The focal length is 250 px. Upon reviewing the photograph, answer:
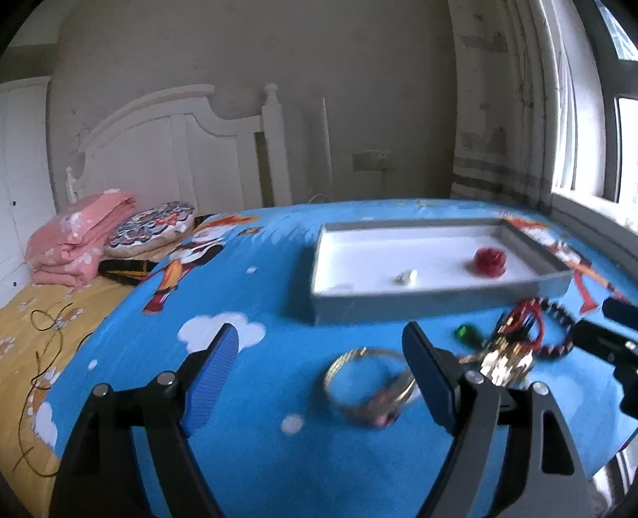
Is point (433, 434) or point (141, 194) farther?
point (141, 194)

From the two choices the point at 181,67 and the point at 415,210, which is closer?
the point at 415,210

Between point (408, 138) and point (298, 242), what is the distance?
81.6 centimetres

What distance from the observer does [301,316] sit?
0.751ft

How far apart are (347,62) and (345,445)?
3.697 ft

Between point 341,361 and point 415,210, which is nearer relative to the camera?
point 341,361

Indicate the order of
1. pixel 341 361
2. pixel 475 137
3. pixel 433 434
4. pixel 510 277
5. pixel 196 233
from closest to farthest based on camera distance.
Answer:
1. pixel 433 434
2. pixel 341 361
3. pixel 510 277
4. pixel 196 233
5. pixel 475 137

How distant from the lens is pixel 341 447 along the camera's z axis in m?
0.115

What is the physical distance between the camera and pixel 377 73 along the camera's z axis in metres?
0.804

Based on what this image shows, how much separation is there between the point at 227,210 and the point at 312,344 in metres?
1.002

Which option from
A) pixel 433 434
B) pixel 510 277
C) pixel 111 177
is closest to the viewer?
pixel 433 434

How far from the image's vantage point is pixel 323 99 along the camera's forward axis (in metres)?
0.835

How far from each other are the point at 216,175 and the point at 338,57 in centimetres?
72.4

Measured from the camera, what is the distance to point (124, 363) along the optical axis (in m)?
0.173

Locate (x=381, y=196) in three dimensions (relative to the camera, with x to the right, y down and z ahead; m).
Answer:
(0.264, -0.264, 1.032)

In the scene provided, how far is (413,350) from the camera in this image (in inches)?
3.95

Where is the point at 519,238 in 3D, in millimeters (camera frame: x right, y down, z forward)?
(292, -30, 284)

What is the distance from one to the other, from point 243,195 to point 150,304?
33.27 inches

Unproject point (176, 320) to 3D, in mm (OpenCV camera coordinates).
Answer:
(-150, 65, 232)

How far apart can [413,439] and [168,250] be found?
2.540ft

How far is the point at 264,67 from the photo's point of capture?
0.811m

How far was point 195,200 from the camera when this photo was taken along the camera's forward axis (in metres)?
1.052

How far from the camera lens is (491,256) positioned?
0.788 ft
